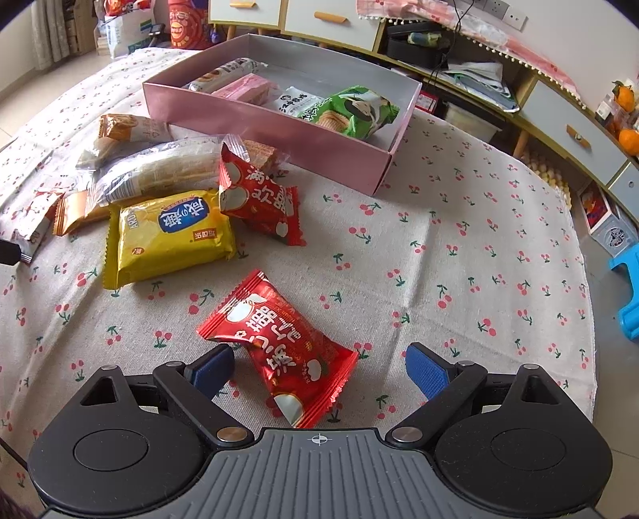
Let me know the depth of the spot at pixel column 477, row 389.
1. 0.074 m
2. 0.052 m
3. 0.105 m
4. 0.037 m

1

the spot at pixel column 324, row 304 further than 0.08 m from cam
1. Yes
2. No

1

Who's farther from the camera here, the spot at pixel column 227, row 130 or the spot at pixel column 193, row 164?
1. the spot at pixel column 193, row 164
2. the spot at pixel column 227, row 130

2

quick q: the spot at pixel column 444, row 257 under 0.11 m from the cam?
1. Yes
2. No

2

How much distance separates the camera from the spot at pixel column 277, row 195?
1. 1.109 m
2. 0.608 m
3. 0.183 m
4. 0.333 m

3

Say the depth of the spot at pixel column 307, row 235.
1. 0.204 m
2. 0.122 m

1

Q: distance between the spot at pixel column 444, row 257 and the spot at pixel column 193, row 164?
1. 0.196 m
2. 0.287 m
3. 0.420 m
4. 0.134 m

1

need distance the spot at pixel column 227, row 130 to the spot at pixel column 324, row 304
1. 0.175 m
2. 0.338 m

1

